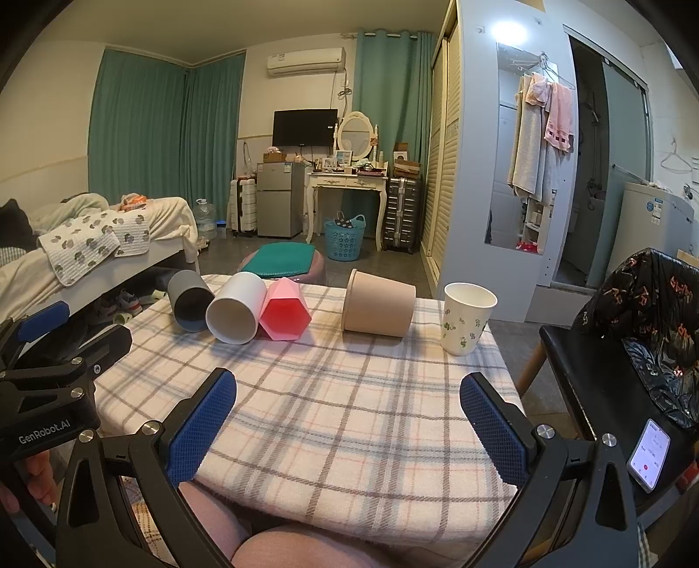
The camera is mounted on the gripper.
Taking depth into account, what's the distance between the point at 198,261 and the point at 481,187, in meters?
That's roughly 2.183 meters.
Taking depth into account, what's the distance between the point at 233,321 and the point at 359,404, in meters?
That's roughly 0.192 meters.
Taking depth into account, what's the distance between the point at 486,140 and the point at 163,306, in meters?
That's roughly 1.440 meters.
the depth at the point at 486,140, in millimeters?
The camera is 1054 millimeters from the point at 486,140.
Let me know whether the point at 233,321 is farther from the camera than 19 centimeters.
Yes
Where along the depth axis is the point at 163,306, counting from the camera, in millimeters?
405 millimeters.
